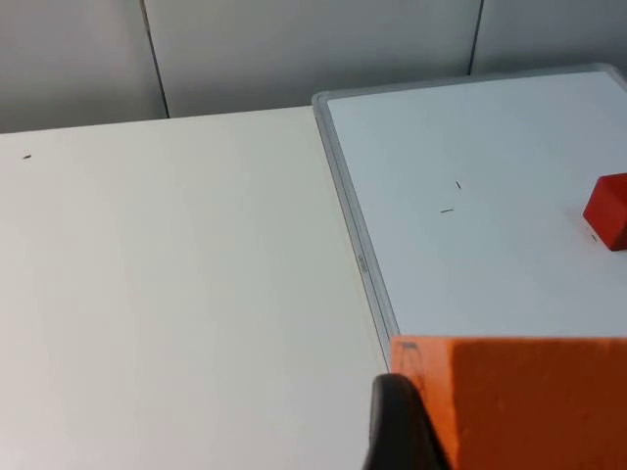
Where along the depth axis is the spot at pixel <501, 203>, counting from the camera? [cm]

about 60.7 centimeters

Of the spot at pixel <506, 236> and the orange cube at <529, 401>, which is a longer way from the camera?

the spot at pixel <506, 236>

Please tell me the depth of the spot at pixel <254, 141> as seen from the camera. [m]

about 0.707 meters

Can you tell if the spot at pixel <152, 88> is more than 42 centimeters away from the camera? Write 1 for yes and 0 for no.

1

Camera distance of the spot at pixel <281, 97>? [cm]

about 80.2 centimeters

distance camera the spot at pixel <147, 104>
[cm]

about 78.9 centimeters

